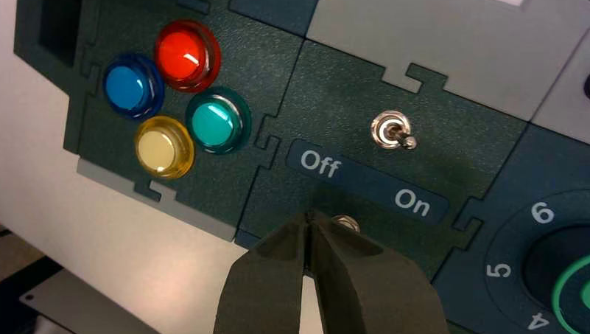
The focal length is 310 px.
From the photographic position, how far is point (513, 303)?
0.149 metres

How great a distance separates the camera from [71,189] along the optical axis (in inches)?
11.30

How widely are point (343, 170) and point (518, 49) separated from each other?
85 millimetres

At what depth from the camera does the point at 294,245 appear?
9.6 centimetres

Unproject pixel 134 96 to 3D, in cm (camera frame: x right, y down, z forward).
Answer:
(-7.8, -3.4, 14.9)

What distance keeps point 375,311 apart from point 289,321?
0.063 feet

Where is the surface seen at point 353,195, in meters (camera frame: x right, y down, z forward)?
(0.028, 0.013, 0.151)

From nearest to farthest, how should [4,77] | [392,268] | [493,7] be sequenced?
[392,268], [493,7], [4,77]

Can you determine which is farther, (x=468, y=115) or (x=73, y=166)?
(x=73, y=166)

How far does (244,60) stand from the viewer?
146 millimetres

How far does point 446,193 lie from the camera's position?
0.143 metres

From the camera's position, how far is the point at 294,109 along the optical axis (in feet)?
0.482

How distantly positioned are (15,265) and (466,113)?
0.652m

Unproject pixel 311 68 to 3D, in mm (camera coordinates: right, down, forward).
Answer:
(7, -45, 141)

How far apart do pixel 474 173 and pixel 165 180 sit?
6.03 inches

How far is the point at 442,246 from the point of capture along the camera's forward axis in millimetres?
149

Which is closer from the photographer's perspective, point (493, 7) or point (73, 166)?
point (493, 7)

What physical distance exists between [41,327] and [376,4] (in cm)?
57.9

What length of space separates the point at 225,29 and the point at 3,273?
575 mm

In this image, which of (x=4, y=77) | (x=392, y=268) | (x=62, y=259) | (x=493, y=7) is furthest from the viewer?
(x=62, y=259)

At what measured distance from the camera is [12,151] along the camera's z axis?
0.288 meters

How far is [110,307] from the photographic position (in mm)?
507

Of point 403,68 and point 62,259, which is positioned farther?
point 62,259
